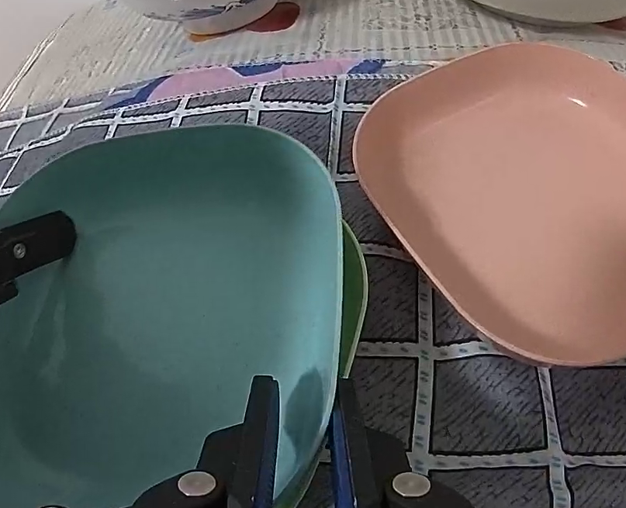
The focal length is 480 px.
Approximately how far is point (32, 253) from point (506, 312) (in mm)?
163

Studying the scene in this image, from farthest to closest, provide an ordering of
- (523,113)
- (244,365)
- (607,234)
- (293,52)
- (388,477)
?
(293,52), (523,113), (607,234), (244,365), (388,477)

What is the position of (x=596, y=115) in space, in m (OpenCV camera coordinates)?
(0.132, -0.066, 0.188)

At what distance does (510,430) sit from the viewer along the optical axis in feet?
0.44

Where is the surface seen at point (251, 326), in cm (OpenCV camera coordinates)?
(-1.9, 2.3, 14.7)

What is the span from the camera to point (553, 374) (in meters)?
0.14

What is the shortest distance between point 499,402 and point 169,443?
4.15 inches

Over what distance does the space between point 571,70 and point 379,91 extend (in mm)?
96

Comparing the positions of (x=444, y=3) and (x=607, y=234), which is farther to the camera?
(x=444, y=3)

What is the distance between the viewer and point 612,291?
14.8 centimetres

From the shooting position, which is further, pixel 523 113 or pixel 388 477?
pixel 523 113

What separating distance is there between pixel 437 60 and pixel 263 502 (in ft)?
0.79

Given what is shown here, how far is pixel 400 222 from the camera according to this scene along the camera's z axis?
16.6cm

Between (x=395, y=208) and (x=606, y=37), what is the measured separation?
207 mm

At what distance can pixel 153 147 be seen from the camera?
16.4 centimetres

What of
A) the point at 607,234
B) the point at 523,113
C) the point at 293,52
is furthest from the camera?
the point at 293,52

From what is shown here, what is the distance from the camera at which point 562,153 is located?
7.38 inches

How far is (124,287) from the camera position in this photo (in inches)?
6.48

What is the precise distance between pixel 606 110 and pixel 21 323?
0.27m

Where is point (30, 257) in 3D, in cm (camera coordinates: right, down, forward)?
(-9.6, 0.0, 14.3)

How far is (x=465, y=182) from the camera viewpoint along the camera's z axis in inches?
7.36

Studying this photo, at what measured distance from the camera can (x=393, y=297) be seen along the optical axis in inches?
6.68

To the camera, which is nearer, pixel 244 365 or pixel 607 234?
pixel 244 365
